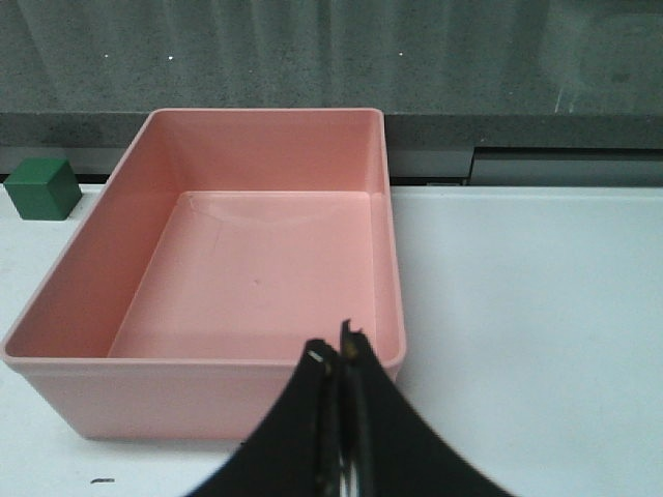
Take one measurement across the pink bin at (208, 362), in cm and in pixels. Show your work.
Real size ≈ 23.6 cm
Edge pixels: (48, 274), (398, 274)
Size in the image = 398 - 48 = 350 px
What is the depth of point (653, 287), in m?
0.467
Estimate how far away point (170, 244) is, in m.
0.516
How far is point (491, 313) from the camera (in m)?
0.448
